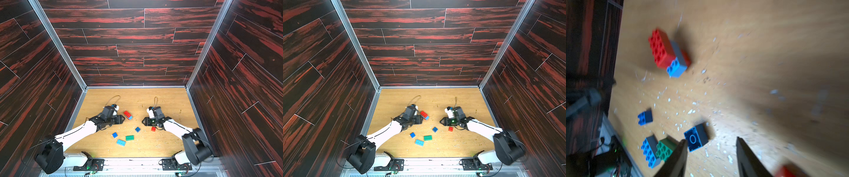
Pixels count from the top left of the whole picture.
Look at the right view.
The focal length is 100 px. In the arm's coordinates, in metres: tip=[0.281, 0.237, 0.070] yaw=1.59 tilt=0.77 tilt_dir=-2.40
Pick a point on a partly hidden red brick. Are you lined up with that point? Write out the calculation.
Partly hidden red brick: at (687, 58)
Where the gripper would land, going straight down: (733, 126)
Gap right in the picture: about -0.092 m
Gap up in the picture: about 0.114 m
Picture right, in the arm's axes = (cos(yaw), sin(yaw)) = (cos(1.59), sin(1.59)) = (-0.019, 1.000)
Picture up, in the arm's axes = (-sin(yaw), cos(yaw)) = (-1.000, -0.019)
Move = gap right * picture right + gap up * picture up = -0.092 * (-0.019, 1.000) + 0.114 * (-1.000, -0.019) = (-0.112, -0.094) m
Goal = tip + move = (0.281, 0.237) + (-0.112, -0.094) = (0.169, 0.143) m
Distance to move = sqrt((-0.112)^2 + (-0.094)^2) = 0.146 m
Lined up (within 0.02 m)? 0.146 >= 0.02, so no
